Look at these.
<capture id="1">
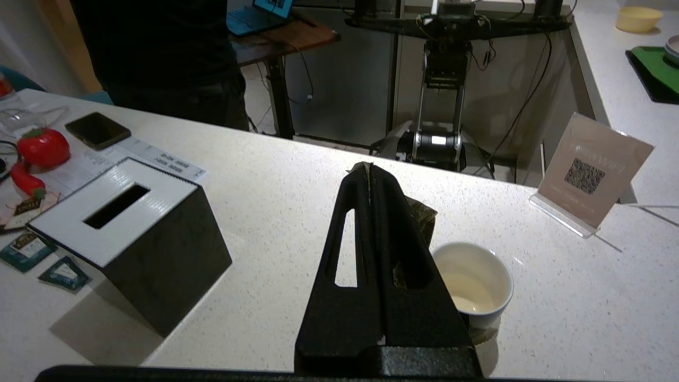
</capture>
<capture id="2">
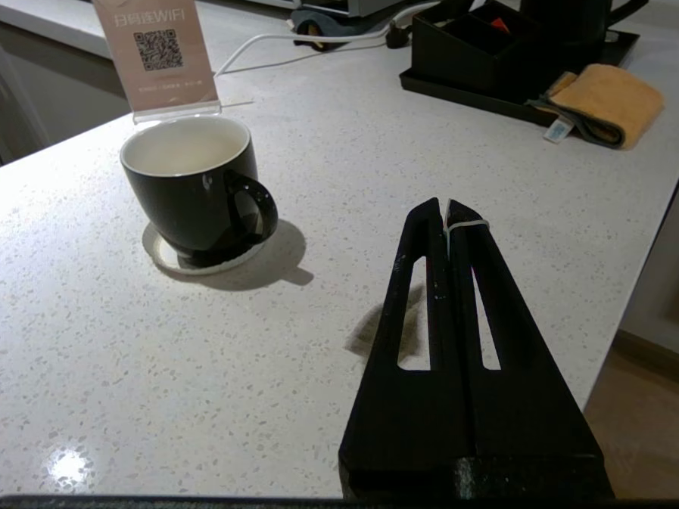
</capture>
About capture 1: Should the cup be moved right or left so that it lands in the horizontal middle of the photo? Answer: Left
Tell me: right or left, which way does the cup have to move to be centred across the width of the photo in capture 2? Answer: Right
